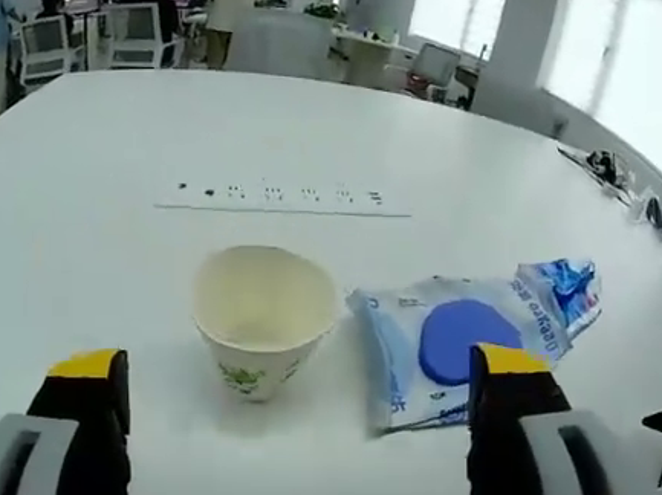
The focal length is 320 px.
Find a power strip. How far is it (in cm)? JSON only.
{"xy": [216, 194], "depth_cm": 34.1}
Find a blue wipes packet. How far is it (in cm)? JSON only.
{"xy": [419, 329], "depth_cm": 22.5}
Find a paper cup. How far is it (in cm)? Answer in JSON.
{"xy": [263, 298], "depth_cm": 18.3}
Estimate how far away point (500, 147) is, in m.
0.712
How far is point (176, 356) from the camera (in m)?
0.189
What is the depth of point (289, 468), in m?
0.142
